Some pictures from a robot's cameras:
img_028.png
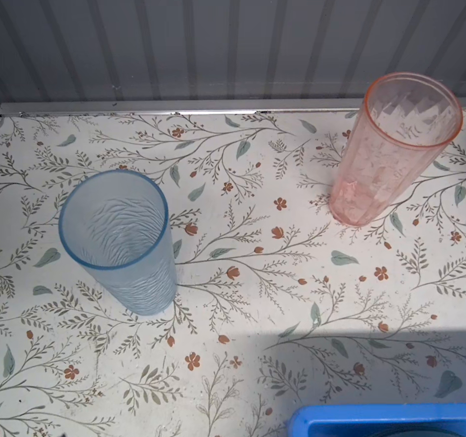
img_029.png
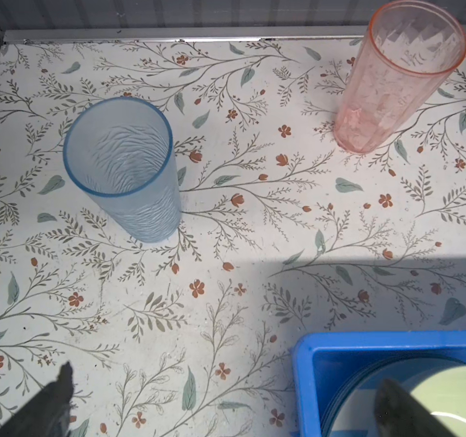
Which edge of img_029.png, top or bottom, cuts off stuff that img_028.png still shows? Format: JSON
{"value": "top"}

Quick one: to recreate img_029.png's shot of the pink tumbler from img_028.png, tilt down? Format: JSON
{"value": "yes"}

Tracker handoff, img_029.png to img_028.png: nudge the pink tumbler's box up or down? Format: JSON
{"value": "down"}

